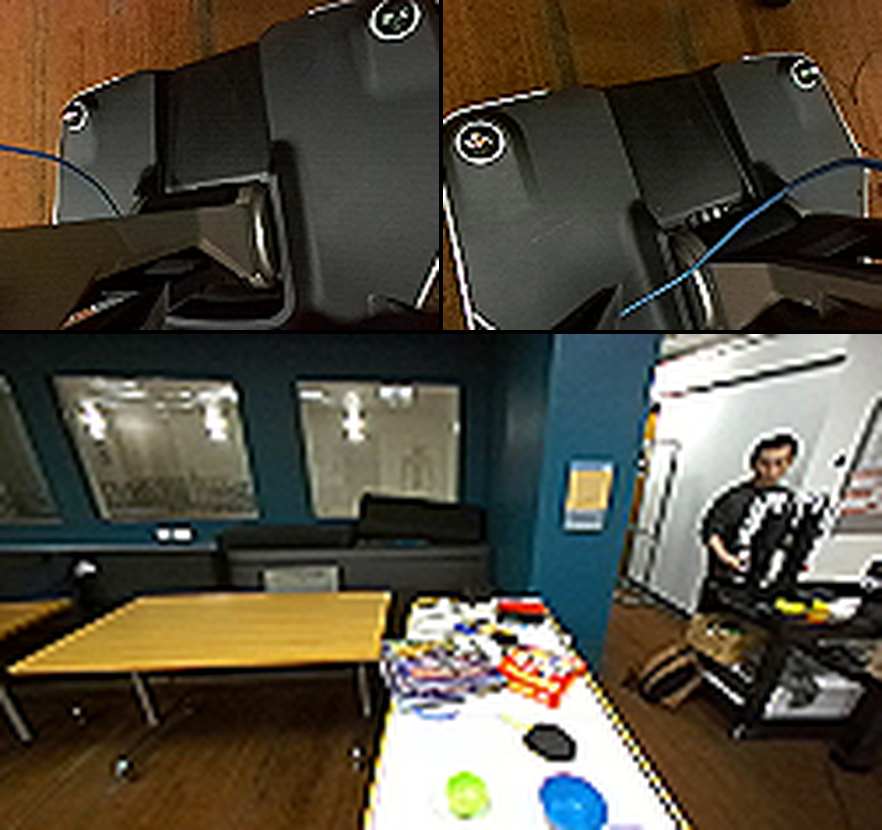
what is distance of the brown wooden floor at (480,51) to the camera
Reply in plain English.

Somewhere near 67.5 cm.

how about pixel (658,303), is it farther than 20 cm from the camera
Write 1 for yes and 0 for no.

1

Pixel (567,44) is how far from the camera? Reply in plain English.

Close to 74.4 cm.

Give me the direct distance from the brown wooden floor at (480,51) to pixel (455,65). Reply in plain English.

Roughly 5.6 cm in a straight line.

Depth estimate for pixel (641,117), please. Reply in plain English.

I'd estimate 51.5 cm.

